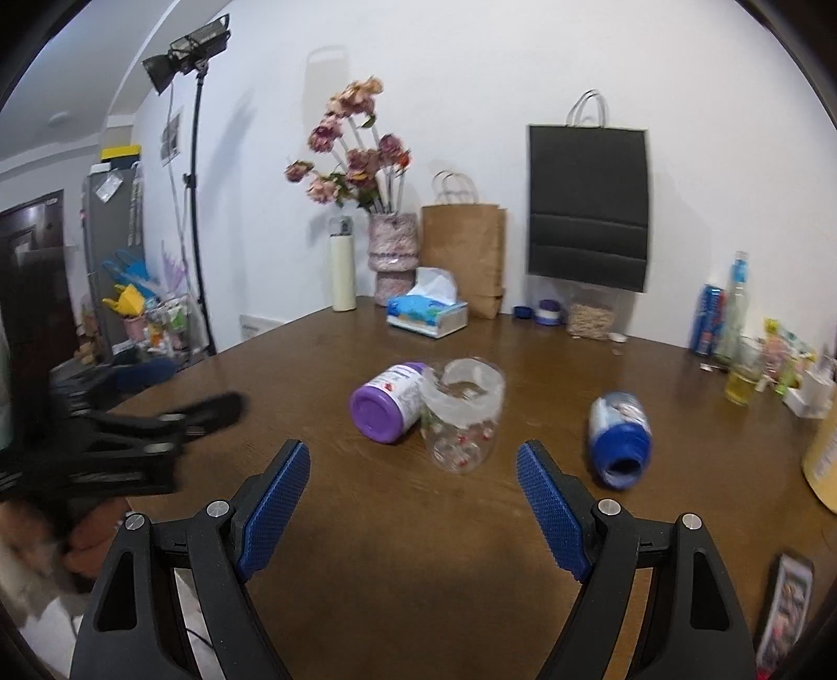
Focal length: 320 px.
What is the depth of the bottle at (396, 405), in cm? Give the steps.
Physical size ≈ 6.0 cm
Endpoints: (377, 376), (410, 426)
Size in pixels = sqrt((410 - 377)^2 + (426 - 376)^2) = 60 px
Depth = focal length * physical size / size in pixels = 320 * 6.0 / 60 = 32.0 cm
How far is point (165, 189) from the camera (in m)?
1.398
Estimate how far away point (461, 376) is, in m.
0.298
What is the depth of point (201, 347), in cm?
163.8
